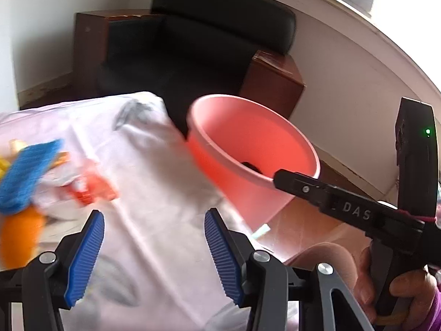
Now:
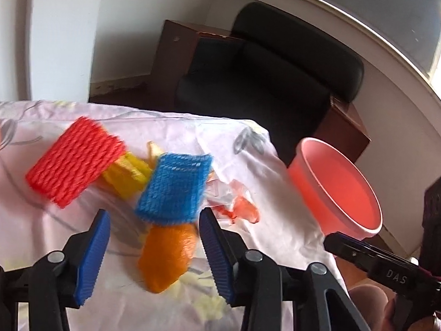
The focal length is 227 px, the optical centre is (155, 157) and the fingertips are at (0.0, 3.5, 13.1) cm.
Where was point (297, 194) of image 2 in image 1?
[187, 157]
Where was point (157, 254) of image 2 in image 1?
[7, 241]
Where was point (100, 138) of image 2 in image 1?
out of view
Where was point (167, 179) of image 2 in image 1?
[16, 171]
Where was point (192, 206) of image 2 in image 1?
[23, 193]
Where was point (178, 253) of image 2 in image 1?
[21, 238]
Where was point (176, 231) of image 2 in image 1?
[21, 218]
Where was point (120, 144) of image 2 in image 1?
out of view
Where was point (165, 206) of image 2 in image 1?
[7, 197]
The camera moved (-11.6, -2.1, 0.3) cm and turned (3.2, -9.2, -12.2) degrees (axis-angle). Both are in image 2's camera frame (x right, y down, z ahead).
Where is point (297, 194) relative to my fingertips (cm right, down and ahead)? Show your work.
Match in image 1: (187, 157)
Lens distortion: too large to triangulate
Depth ≈ 26.8 cm
Right of the camera ≈ 19.7 cm
Down from the camera ≈ 5.1 cm
From the fingertips = (right, down, depth) - fingertips = (19.7, 5.1, 26.8) - (0.0, 3.5, 13.1) = (19.7, 1.6, 13.7) cm
Between the fingers? no
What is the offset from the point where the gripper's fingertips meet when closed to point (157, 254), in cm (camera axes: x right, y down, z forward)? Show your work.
Match in image 1: (7, 241)
Lens distortion: too large to triangulate
Depth ≈ 16.8 cm
Right of the camera ≈ 0.1 cm
Down from the camera ≈ 7.7 cm
From the fingertips = (right, down, depth) - fingertips = (0.1, 7.7, 16.8) - (0.0, 3.5, 13.1) = (0.1, 4.2, 3.7) cm
Between the fingers? no
